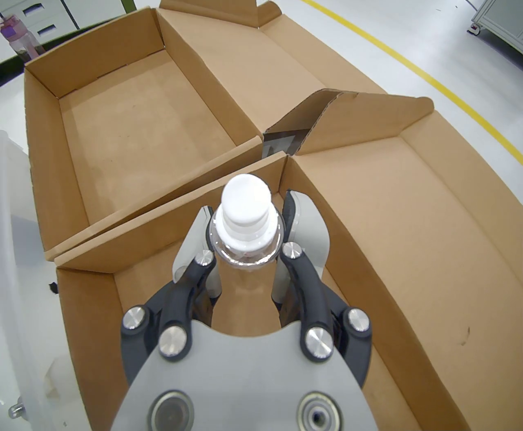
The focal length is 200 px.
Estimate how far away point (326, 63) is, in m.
0.330
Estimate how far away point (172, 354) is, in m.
0.053
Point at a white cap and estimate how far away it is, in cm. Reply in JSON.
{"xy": [246, 219], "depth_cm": 7.4}
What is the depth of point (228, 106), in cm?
21.6
